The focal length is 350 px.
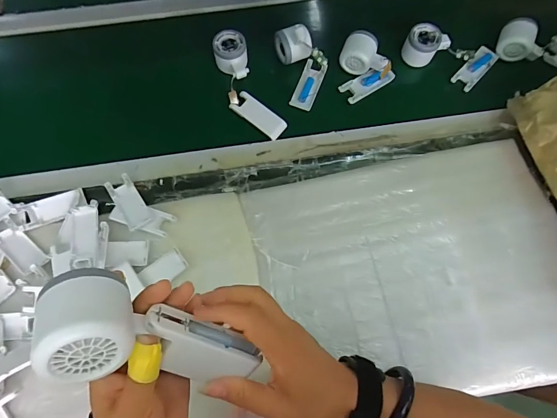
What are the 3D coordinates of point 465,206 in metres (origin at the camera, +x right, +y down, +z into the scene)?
(0.305, -0.005, 0.578)

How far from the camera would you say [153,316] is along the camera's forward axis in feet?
0.848

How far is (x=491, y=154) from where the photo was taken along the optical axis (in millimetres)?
597

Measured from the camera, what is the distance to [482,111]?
640 mm

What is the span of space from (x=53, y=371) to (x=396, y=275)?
47.4cm

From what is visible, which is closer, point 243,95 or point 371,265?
point 371,265

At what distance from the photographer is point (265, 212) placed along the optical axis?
0.575 metres

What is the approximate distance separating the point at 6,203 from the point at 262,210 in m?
0.401

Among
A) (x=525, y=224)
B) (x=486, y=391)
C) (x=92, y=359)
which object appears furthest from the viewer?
(x=525, y=224)

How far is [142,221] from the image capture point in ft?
1.787

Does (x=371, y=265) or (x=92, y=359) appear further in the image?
(x=371, y=265)

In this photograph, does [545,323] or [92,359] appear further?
[545,323]

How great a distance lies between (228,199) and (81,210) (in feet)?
0.739

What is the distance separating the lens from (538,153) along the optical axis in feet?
1.882

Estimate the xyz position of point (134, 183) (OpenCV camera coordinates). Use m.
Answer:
(-0.236, -0.041, 0.580)

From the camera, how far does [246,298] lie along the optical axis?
0.295 m

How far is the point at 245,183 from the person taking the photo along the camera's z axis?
0.595 meters

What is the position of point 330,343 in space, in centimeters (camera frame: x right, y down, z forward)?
(7.8, 20.2, 52.9)

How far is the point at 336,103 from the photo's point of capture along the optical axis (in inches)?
25.38

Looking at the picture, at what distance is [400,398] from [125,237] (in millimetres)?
435

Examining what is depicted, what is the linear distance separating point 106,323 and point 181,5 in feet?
2.387

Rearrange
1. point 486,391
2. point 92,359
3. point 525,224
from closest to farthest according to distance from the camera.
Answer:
point 92,359
point 486,391
point 525,224

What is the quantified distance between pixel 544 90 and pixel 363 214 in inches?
13.50
